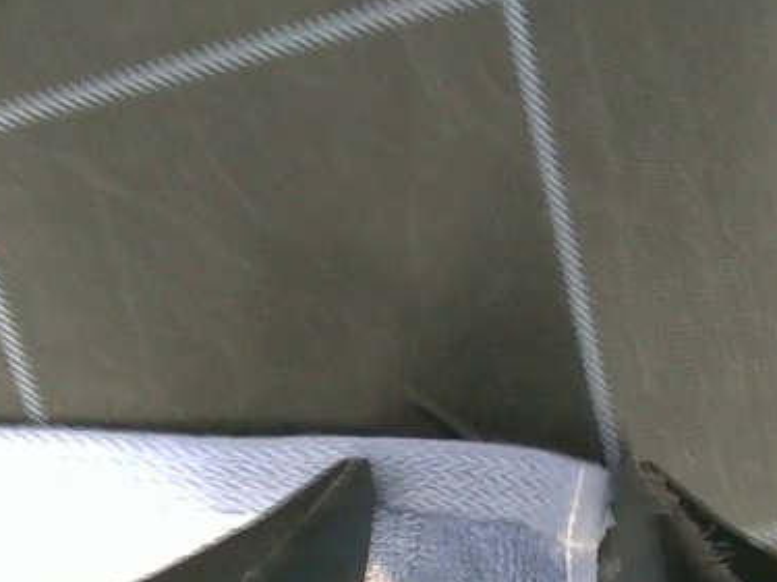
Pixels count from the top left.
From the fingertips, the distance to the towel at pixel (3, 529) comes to 3.7 in.
